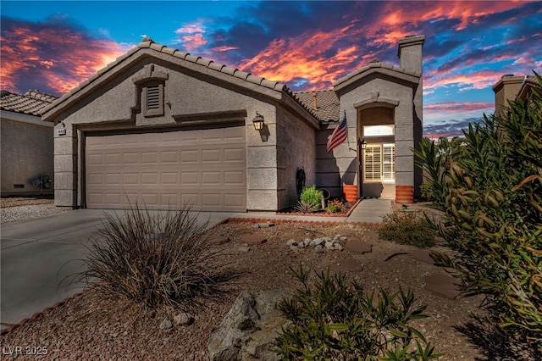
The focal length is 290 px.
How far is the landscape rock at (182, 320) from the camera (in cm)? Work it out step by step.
Edges: (173, 320), (193, 318)
Real size: about 19.8 cm
Size in pixels = sqrt((193 - 173)^2 + (320 - 318)^2) = 20 px
Distance = focal length * real size / size in pixels = 290 * 19.8 / 20 = 287.1 cm
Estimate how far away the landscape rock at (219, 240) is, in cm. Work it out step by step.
Edges: (210, 241), (230, 239)
Real size: about 38.3 cm
Size in pixels = sqrt((230 - 210)^2 + (241 - 239)^2) = 20 px
Distance = focal length * real size / size in pixels = 290 * 38.3 / 20 = 555.4 cm
